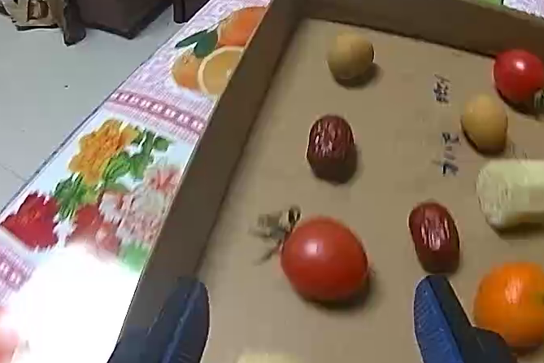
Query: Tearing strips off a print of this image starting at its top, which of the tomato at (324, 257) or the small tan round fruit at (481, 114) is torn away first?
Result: the small tan round fruit
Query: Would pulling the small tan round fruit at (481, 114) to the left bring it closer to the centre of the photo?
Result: yes
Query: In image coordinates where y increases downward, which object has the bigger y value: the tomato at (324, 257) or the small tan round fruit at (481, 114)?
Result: the tomato
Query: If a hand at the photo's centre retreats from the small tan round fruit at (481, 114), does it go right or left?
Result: left
